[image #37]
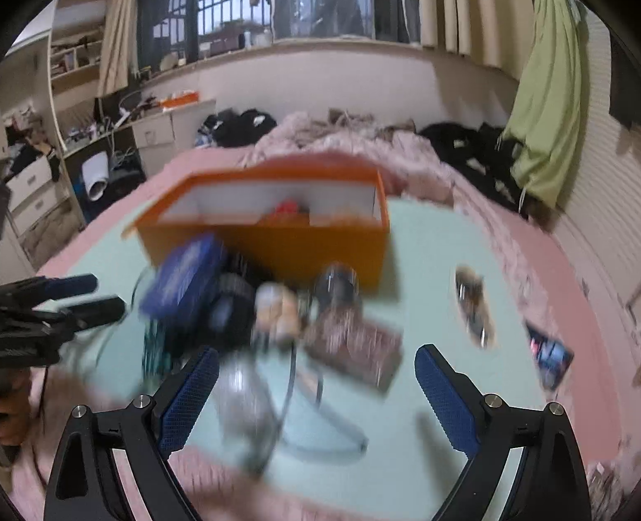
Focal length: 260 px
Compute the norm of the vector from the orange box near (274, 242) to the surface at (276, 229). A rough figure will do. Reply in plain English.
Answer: ~15 mm
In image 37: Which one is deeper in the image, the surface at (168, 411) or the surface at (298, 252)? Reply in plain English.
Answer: The surface at (298, 252), by depth.
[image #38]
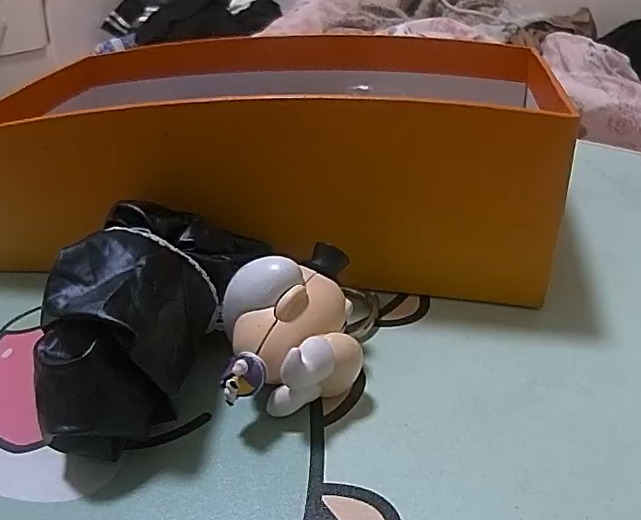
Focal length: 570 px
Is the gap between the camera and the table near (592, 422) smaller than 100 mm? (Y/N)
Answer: N
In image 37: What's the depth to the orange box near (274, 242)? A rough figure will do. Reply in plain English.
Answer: I'd say 226 mm.
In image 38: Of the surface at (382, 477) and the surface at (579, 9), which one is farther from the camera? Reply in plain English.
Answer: The more distant is the surface at (579, 9).
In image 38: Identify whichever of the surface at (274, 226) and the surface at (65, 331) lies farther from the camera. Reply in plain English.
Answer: The surface at (274, 226), by depth.
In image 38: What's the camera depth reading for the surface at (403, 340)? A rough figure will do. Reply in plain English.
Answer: About 189 mm.
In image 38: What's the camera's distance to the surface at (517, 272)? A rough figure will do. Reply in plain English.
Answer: It's roughly 193 mm from the lens.
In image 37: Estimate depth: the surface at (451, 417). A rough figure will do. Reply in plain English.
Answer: Roughly 66 mm from the viewpoint.
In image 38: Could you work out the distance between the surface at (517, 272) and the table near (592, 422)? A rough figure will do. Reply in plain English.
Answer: roughly 62 mm
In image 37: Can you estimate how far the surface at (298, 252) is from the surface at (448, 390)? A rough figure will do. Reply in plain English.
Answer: My estimate is 179 mm.
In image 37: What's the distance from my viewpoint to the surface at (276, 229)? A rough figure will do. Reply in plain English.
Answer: It's roughly 216 mm from the lens.
